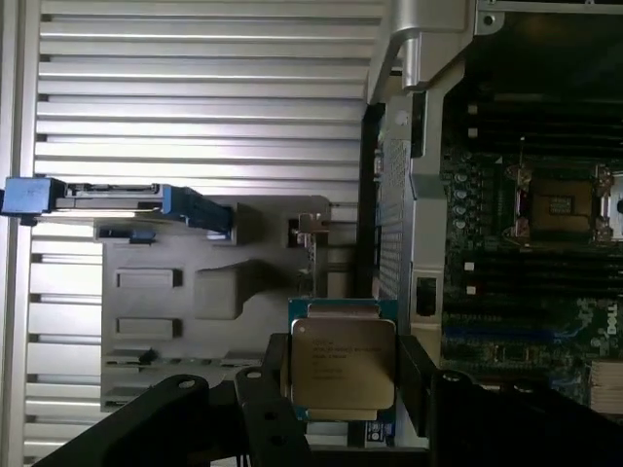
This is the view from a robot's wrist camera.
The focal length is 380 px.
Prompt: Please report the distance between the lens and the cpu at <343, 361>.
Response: Roughly 142 millimetres.

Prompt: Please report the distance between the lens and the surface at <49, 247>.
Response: Roughly 377 millimetres.

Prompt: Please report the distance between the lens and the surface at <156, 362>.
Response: Roughly 354 millimetres.

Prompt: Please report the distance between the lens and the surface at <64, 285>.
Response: Roughly 375 millimetres.

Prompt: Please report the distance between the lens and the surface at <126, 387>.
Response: Roughly 357 millimetres.

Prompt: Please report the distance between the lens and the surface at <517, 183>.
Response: Roughly 343 millimetres.

